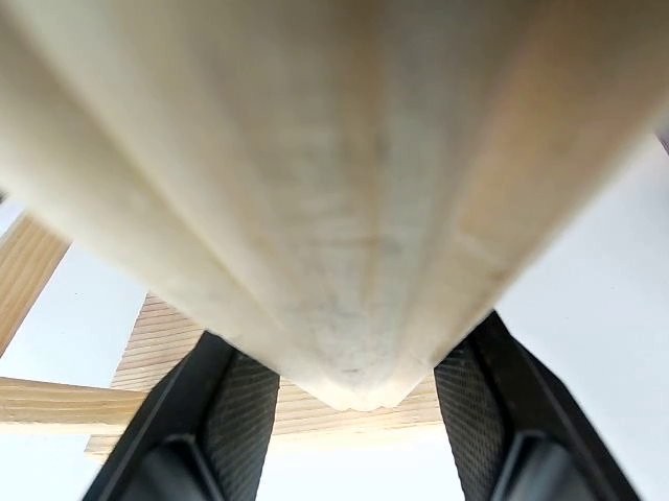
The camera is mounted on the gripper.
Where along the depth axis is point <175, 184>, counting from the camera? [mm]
From the viewpoint of this photo, point <175, 184> is 45 mm away.
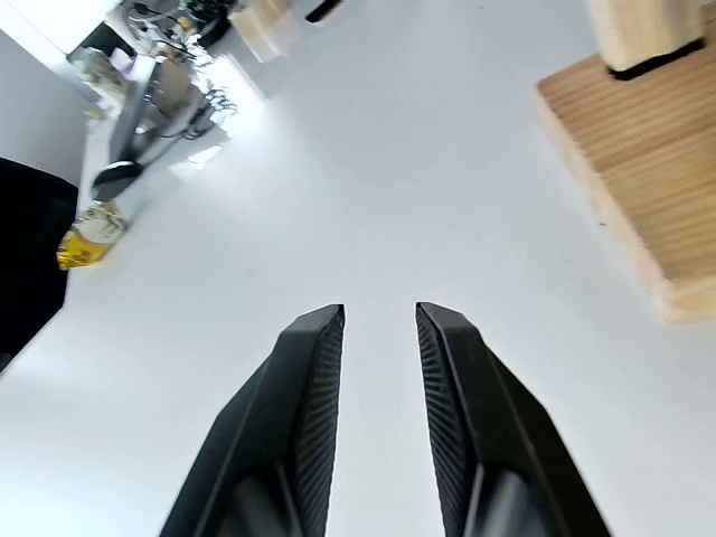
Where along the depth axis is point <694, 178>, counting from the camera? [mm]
From the viewpoint of this photo, point <694, 178> is 137 mm away.
